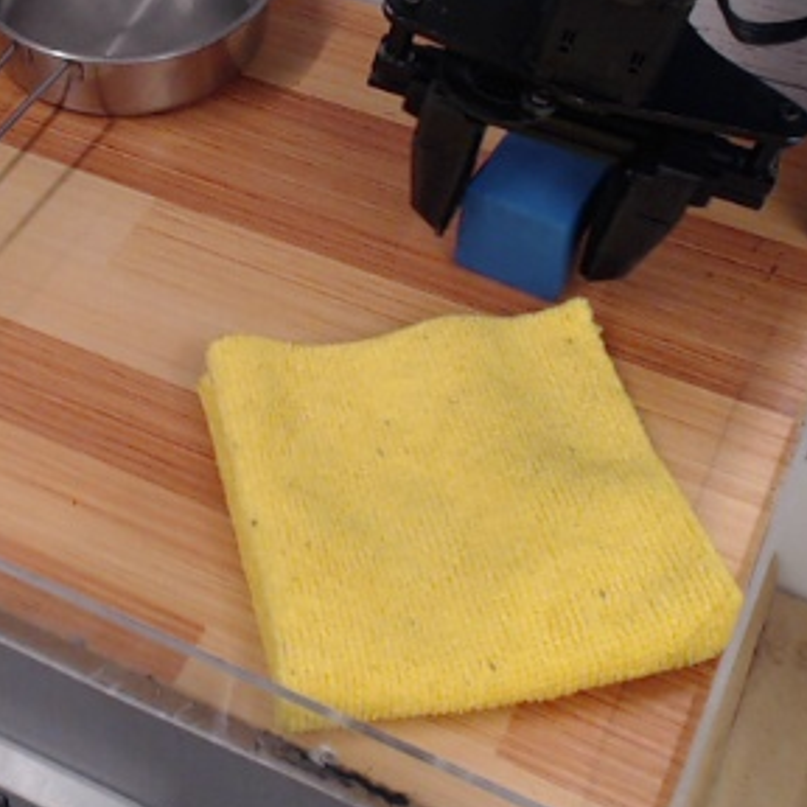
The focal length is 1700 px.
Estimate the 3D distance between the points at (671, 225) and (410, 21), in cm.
8.4
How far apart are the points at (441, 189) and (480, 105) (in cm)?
3.1
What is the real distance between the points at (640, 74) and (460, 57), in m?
0.046
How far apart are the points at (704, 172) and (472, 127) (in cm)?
5.6
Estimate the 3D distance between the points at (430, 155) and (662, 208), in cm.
5.8
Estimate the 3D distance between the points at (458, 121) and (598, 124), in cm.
3.4
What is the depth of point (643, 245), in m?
0.433
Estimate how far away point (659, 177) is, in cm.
41.1
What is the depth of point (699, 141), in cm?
41.0
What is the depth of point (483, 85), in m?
0.425
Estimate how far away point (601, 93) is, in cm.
40.1
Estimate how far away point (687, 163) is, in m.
0.410
